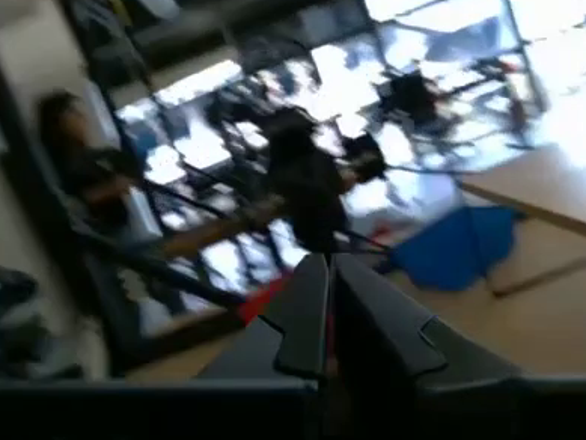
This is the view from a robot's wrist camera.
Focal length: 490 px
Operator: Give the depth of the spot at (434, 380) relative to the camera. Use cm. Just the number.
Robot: 5.8
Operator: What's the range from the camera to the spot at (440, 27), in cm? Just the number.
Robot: 318.2
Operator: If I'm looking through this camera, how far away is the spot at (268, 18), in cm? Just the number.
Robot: 314.9
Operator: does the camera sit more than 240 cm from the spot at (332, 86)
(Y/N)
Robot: Y
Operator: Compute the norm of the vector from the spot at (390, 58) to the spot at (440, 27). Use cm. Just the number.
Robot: 37.9
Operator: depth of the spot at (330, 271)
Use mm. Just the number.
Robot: 96
